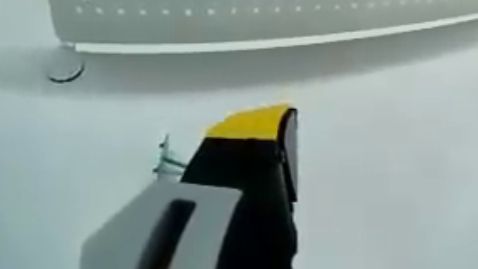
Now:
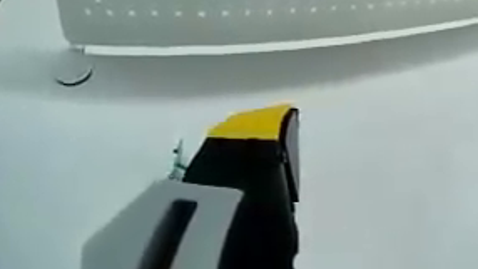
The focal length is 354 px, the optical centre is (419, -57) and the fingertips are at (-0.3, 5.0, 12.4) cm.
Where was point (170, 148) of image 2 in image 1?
[156, 143]
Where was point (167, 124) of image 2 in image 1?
[154, 119]
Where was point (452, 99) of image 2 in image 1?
[437, 97]
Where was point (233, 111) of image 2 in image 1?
[231, 111]
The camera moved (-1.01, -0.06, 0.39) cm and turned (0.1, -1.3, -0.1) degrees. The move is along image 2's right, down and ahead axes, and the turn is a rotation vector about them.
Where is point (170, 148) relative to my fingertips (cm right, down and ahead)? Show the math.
Match in image 1: (156, 143)
Lens distortion: too large to triangulate
Estimated depth ≈ 18.4 cm
Right of the camera ≈ -19.0 cm
Down from the camera ≈ 15.6 cm
From the fingertips = (right, down, depth) − fingertips = (-19.0, 15.6, 18.4) − (-0.3, 5.0, 12.4) = (-18.7, 10.6, 6.0) cm
Between the fingers? no
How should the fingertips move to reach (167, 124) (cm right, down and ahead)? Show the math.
Match in image 1: (154, 119)
Lens distortion: too large to triangulate
Estimated depth ≈ 20.6 cm
Right of the camera ≈ -20.6 cm
Down from the camera ≈ 14.8 cm
From the fingertips = (right, down, depth) − fingertips = (-20.6, 14.8, 20.6) − (-0.3, 5.0, 12.4) = (-20.3, 9.8, 8.2) cm
Between the fingers? no
